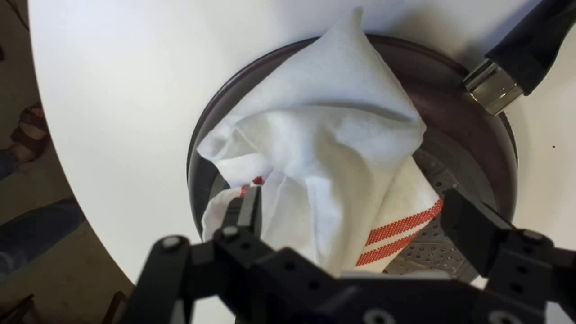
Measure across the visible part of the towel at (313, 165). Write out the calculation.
Physical span ~ 16.1 cm
Edges: (254, 87), (387, 263)
Apparent span = sqrt((387 - 254)**2 + (263 - 87)**2) = 221 px
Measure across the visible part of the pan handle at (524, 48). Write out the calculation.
Physical span ~ 3.5 cm
Edges: (509, 33), (547, 71)
Apparent span = sqrt((547 - 509)**2 + (71 - 33)**2) = 54 px
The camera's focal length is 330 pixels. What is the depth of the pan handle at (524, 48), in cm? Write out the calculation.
Distance from the camera = focal length * physical span / apparent span = 330 * 3.5 / 54 = 21.4 cm
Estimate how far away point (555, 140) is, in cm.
28.4
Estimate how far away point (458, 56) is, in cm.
26.8
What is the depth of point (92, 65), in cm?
29.9
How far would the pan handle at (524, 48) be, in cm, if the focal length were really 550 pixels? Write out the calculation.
Distance from the camera = focal length * physical span / apparent span = 550 * 3.5 / 54 = 35.6 cm
